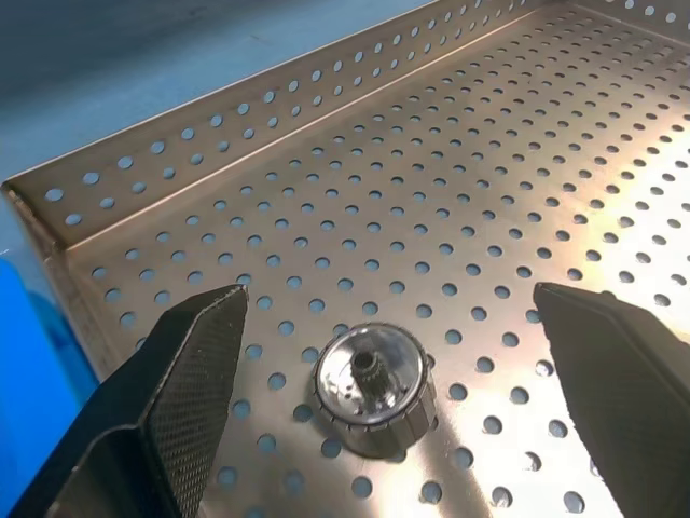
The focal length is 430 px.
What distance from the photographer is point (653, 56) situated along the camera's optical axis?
0.932ft

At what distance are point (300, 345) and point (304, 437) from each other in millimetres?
35

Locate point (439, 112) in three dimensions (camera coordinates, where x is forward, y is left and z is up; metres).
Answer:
(0.253, -0.055, 0.089)

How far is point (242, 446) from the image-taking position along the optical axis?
145mm

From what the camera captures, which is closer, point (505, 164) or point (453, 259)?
point (453, 259)

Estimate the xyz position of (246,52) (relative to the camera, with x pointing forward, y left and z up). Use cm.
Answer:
(29.4, 7.0, 14.6)

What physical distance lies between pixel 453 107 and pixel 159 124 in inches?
6.54

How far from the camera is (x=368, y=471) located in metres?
0.14

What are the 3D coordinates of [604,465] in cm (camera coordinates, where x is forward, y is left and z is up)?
(7.8, -4.8, -3.8)

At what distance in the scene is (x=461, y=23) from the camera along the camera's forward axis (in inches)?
11.34

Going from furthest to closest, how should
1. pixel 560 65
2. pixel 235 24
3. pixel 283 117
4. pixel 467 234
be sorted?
pixel 235 24, pixel 560 65, pixel 283 117, pixel 467 234

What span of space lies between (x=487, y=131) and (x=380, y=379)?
17.6 centimetres

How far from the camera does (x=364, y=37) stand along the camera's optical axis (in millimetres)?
241

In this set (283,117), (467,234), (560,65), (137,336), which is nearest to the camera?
(137,336)

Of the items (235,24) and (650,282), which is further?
(235,24)

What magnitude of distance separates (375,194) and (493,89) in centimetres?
12.0

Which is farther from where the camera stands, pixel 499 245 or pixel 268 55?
pixel 268 55

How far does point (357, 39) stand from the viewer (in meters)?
0.24

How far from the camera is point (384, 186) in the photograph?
21.7cm

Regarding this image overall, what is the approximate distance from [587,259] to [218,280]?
0.532ft

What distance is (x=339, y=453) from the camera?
142 mm

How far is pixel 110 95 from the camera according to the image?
264mm

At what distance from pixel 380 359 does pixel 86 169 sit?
0.520 feet
